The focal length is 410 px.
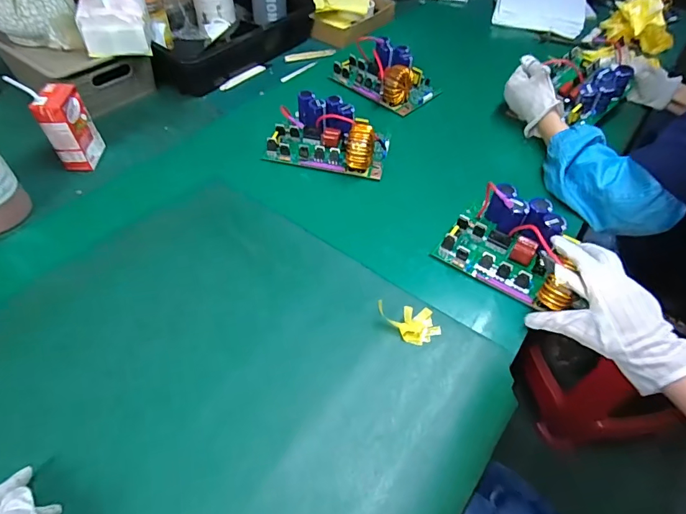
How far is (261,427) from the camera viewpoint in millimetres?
408

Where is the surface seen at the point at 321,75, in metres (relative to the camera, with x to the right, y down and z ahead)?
(-0.043, -0.362, 0.810)

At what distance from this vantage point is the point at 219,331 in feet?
1.568

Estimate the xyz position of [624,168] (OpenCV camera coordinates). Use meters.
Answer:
(0.381, -0.120, 0.551)

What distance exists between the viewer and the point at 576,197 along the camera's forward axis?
601mm

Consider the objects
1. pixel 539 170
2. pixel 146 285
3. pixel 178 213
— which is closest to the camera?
pixel 146 285

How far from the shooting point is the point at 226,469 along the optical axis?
386 millimetres

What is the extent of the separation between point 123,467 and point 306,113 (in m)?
0.551

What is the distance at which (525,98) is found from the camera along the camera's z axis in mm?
692

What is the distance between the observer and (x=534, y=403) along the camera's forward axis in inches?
42.05

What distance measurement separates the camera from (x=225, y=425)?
16.19 inches

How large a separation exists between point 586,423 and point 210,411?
0.929 metres

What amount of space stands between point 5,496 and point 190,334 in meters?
0.202

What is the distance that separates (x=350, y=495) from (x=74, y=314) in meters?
0.366

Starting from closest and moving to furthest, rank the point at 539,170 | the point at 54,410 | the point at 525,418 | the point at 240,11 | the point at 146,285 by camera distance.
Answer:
the point at 54,410, the point at 146,285, the point at 539,170, the point at 240,11, the point at 525,418

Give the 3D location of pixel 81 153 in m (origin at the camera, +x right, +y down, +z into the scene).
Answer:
(-0.384, -0.153, 0.597)

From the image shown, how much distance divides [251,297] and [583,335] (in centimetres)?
37.7

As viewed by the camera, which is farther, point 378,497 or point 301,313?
point 301,313

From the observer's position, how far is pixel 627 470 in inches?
35.63

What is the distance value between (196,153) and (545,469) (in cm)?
110.4

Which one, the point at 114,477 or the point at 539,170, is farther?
the point at 539,170

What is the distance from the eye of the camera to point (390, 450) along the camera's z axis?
391mm

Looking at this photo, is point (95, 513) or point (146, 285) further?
point (146, 285)
